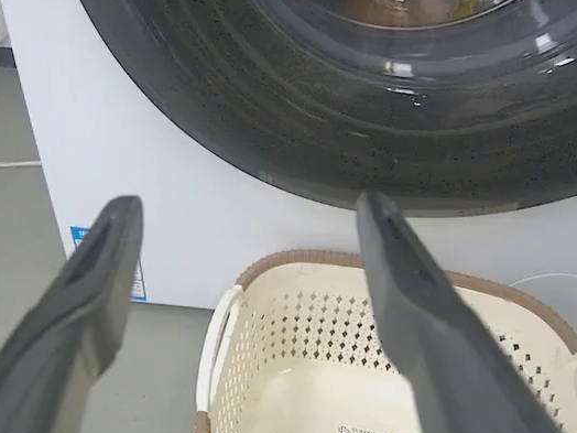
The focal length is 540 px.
Check whether the door at (239,79) lies at a greater depth than the surface at (231,267).
nope
Depth of the surface at (209,154) from the viewer (cm)? Round it. Just the number.
46
Depth estimate for the surface at (500,99), please. Report lengths in cm. Round it. Just the number.
39
